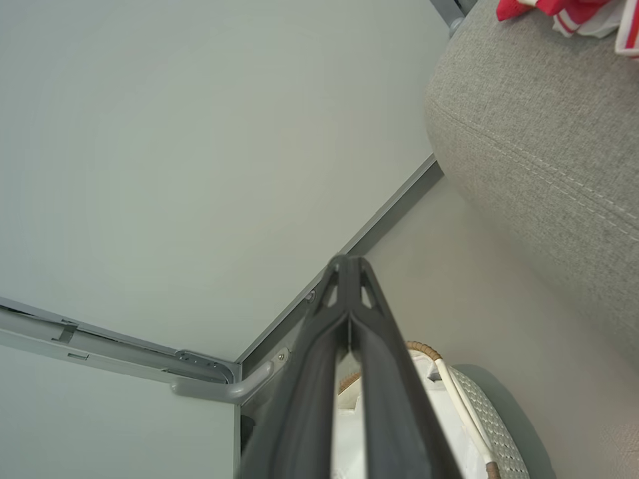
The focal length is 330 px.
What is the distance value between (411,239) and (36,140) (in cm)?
69.8

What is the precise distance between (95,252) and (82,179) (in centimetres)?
15.9

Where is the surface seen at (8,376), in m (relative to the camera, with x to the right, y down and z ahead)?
(-0.545, 0.240, 0.574)

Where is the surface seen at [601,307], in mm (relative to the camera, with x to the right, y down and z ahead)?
(168, 40, 180)

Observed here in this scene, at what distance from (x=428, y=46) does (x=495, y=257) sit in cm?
38.3

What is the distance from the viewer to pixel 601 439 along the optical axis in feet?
1.095

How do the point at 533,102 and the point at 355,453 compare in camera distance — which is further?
the point at 355,453

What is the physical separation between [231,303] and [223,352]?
186mm

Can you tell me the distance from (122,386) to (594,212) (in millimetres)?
822

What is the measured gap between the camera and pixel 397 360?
65 mm

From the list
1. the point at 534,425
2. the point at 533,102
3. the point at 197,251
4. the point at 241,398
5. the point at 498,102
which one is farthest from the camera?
the point at 241,398

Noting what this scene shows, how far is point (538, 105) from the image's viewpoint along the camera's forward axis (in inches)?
7.79

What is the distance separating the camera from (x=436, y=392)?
43.1 cm

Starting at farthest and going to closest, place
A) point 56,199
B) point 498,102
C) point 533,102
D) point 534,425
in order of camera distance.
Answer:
point 56,199 > point 534,425 > point 498,102 > point 533,102

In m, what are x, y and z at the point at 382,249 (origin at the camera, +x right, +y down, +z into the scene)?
(0.152, 0.026, 0.773)

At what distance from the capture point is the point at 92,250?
658 mm

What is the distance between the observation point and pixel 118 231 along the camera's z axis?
0.648 metres

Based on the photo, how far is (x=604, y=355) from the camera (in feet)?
1.195

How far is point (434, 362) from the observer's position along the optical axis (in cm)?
39.8

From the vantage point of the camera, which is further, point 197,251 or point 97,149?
point 197,251

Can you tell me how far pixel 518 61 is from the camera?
0.219 metres

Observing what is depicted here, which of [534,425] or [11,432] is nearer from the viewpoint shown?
[534,425]

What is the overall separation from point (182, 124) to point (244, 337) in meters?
0.561
